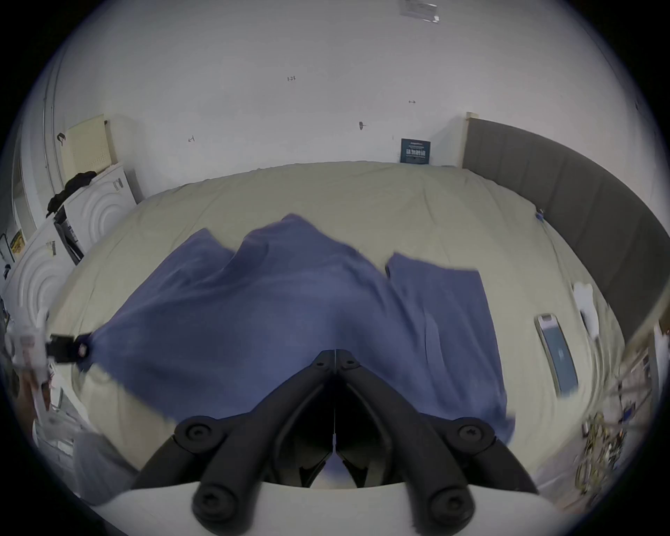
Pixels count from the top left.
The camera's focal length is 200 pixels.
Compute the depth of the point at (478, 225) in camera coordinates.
About 15.8 in
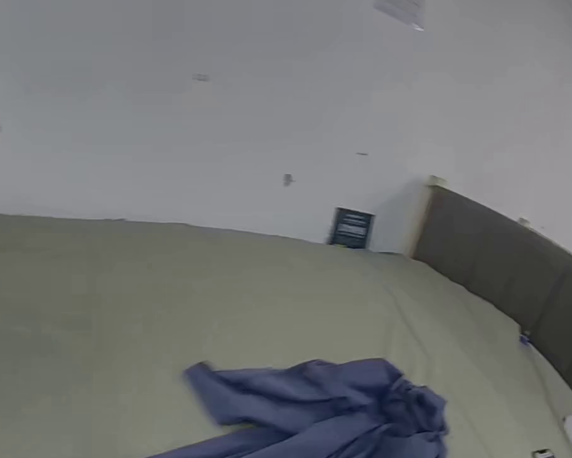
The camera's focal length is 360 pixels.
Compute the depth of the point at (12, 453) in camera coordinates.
About 8.9 in
